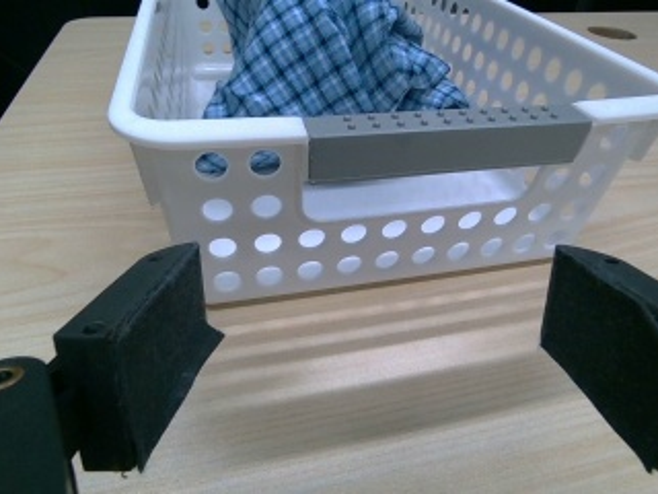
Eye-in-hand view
[INFO] 3D dist the cloth at (332, 56) to the basket at (393, 237) (m): 0.079
[INFO] est. distance the spot at pixel (393, 79) to the spot at pixel (554, 301) (m): 0.113
[INFO] straight-line distance the spot at pixel (227, 367) to the spot at pixel (116, 262) (m): 0.071
[INFO] distant one of the cloth at (332, 56), the spot at pixel (628, 219): spot at pixel (628, 219)
[INFO] depth of the basket at (393, 237) (m): 0.154
[INFO] less depth (the spot at pixel (393, 79) vs the spot at pixel (554, 301)): spot at pixel (554, 301)
[INFO] depth of the spot at pixel (116, 262) (m): 0.177
[INFO] larger camera distance the spot at pixel (227, 367) or the spot at pixel (622, 287): spot at pixel (227, 367)
